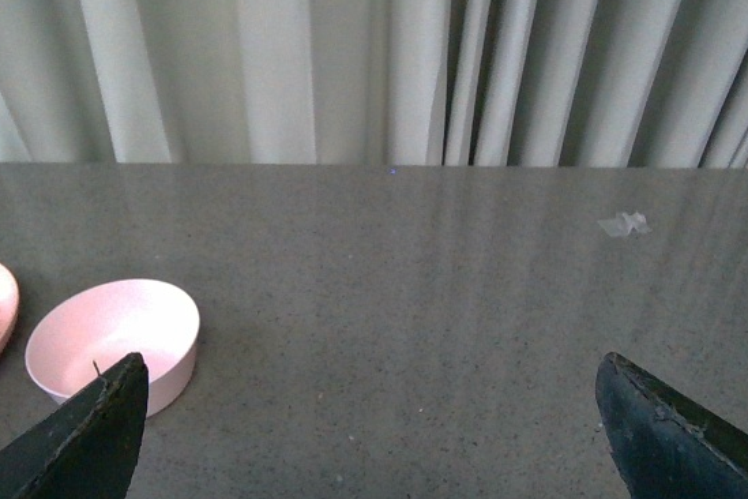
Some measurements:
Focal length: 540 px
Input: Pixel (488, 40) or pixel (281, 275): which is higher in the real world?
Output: Pixel (488, 40)
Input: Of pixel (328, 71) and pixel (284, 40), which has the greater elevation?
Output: Pixel (284, 40)
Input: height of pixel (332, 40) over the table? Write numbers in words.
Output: Seventeen centimetres
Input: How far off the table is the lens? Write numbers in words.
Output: Thirty centimetres
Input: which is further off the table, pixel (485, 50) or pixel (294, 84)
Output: Pixel (485, 50)
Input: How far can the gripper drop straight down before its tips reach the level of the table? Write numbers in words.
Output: Twenty-three centimetres
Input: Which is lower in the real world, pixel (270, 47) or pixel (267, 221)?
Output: Pixel (267, 221)
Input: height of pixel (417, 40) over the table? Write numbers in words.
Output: Seventeen centimetres
